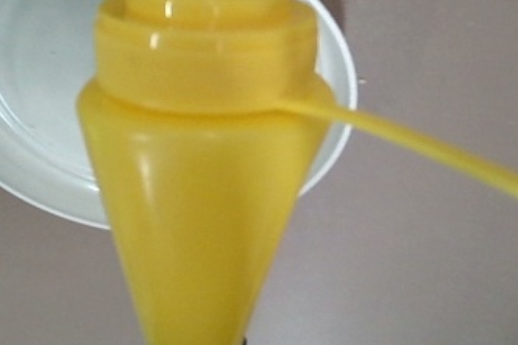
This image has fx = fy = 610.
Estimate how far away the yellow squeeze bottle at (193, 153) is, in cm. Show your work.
Physical size ≈ 4.3 cm
Edge pixels: (80, 118), (300, 186)
Apparent size = √((300 - 80)² + (186 - 118)²) = 230 px
Distance from the camera = focal length × physical size / apparent size = 610 × 4.3 / 230 = 11.4 cm
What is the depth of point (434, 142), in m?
0.35
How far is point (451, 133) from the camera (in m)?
0.35
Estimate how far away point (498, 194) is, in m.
0.41
